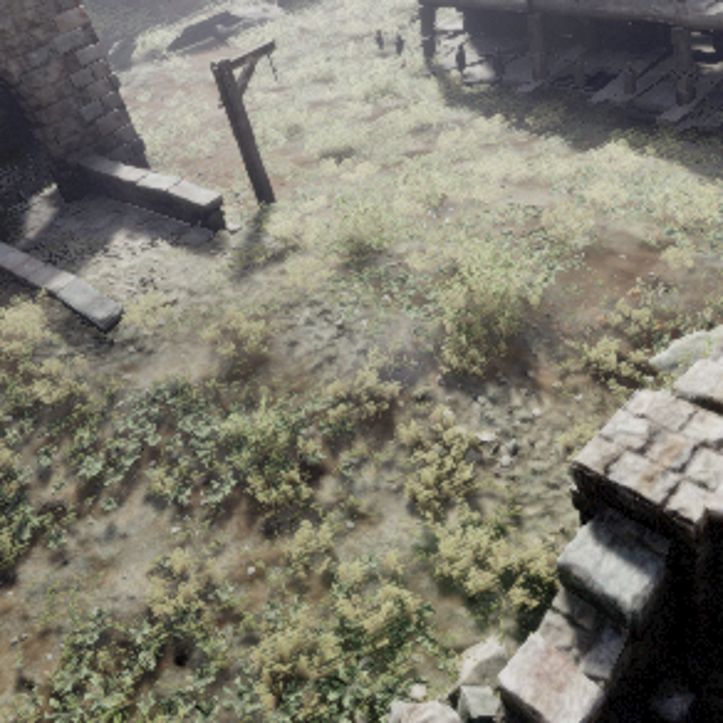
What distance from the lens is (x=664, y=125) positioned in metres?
17.3

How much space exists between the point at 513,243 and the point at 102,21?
884 inches

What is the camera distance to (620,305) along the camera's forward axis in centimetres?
1246

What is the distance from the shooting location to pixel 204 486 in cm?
1113

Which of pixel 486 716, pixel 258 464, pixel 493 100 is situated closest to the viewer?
pixel 486 716

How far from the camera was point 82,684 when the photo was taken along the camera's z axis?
9352mm

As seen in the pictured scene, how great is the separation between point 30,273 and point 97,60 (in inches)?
241

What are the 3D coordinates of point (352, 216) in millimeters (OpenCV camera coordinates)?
(-159, -2738, 14545)

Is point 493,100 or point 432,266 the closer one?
point 432,266

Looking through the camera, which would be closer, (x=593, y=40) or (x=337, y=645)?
(x=337, y=645)

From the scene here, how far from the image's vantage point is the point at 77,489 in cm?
1131

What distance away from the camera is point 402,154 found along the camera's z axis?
1870 centimetres

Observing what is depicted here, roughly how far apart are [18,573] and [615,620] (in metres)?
7.05

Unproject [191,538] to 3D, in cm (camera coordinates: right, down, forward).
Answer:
(-210, 209, 1058)

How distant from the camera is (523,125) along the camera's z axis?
1916 centimetres

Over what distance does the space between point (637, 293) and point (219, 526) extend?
724 cm

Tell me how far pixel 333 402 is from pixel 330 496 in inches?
60.1

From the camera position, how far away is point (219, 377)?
12.3 meters

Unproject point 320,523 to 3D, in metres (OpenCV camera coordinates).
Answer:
(-0.50, 1.91, 10.50)

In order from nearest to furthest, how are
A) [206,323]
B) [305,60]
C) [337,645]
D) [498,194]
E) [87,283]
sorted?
[337,645] → [206,323] → [87,283] → [498,194] → [305,60]

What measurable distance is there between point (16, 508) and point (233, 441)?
2.89 m

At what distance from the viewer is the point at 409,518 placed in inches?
409

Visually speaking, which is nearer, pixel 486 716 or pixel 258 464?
pixel 486 716
